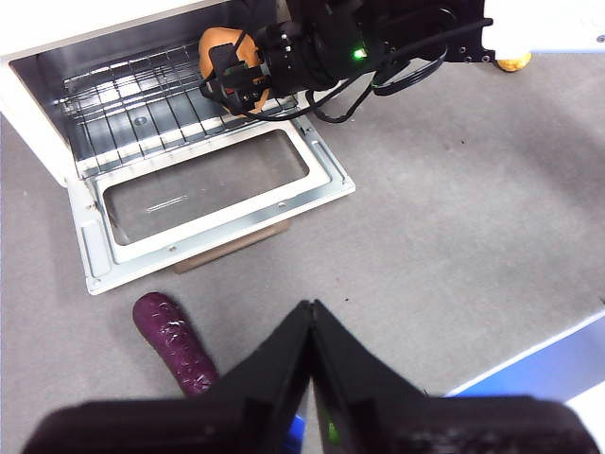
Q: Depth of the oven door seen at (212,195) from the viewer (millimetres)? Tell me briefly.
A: Looking through the camera, the oven door seen at (212,195) is about 531 mm away.
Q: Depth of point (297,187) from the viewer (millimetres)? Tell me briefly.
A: Looking through the camera, point (297,187) is about 480 mm away.
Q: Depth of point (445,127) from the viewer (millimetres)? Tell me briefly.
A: Looking through the camera, point (445,127) is about 582 mm away.
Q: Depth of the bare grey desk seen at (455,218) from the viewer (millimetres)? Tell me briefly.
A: Looking through the camera, the bare grey desk seen at (455,218) is about 508 mm away.
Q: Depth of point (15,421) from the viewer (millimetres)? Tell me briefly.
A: Looking through the camera, point (15,421) is about 402 mm away.
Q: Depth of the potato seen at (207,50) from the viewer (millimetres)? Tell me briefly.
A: Looking through the camera, the potato seen at (207,50) is about 445 mm away.
